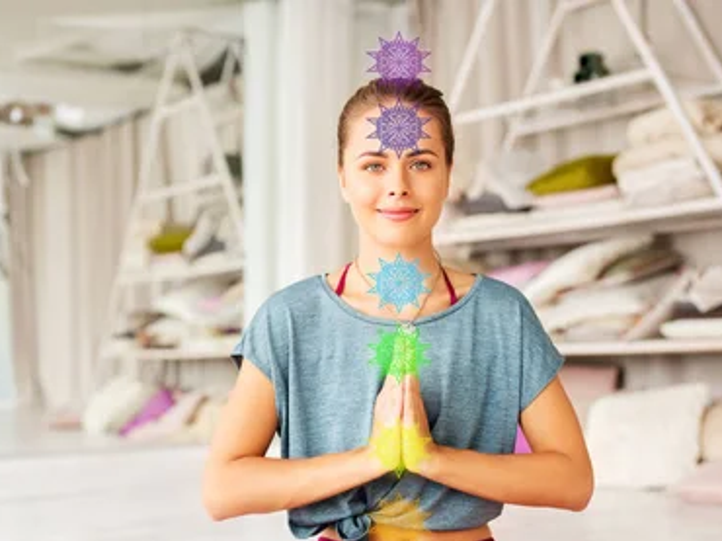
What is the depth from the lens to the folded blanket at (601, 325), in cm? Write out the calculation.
Opposite edges: (551, 332), (635, 322)
True size parallel to the image plane ≈ 25.7 cm
Size in pixels = √((635 − 551)² + (332 − 322)²) = 85 px
Focal length ≈ 1110 px
Distance = focal length × true size / size in pixels = 1110 × 25.7 / 85 = 335.6 cm
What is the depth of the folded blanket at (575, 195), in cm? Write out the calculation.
Opposite edges: (532, 205), (618, 191)
True size parallel to the image plane ≈ 27.0 cm
Size in pixels = √((618 − 532)² + (205 − 191)²) = 87 px
Distance = focal length × true size / size in pixels = 1110 × 27.0 / 87 = 344.5 cm
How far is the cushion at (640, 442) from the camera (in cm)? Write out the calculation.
Opposite edges: (584, 436), (700, 436)
True size parallel to the image plane ≈ 32.7 cm
Size in pixels = 700 − 584 = 116 px
Distance = focal length × true size / size in pixels = 1110 × 32.7 / 116 = 312.9 cm
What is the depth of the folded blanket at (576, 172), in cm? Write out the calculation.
Opposite edges: (527, 185), (613, 170)
True size parallel to the image plane ≈ 26.7 cm
Size in pixels = √((613 − 527)² + (185 − 170)²) = 87 px
Distance = focal length × true size / size in pixels = 1110 × 26.7 / 87 = 340.7 cm
